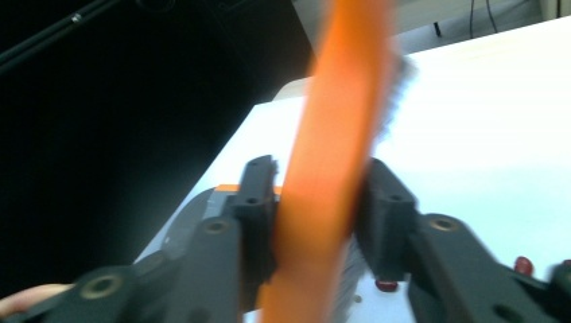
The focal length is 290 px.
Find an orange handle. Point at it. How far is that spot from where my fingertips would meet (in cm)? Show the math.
Where the fingertips would meet: at (308, 178), depth: about 11.2 cm
Orange handle: at (337, 135), depth: about 8.7 cm
Ahead = object depth - fingertip depth = 8.7 - 11.2 = -2.5 cm
Right of the fingertips: about 0.7 cm
Down from the fingertips: about -1.4 cm
Distance = sqrt(ahead^2 + right^2 + down^2) = sqrt((-2.5)^2 + 0.7^2 + (-1.4)^2) = 2.9 cm
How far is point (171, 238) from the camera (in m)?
0.35
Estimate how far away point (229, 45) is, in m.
1.36
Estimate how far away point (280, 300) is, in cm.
9.1
